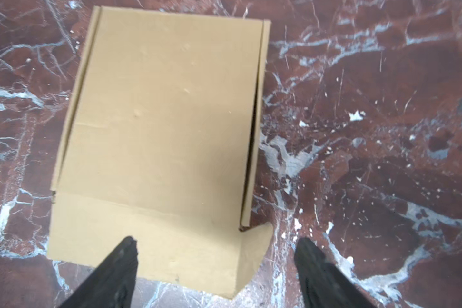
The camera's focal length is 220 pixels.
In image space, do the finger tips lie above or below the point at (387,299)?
above

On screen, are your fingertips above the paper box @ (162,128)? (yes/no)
no

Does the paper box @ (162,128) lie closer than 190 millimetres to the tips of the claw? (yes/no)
yes

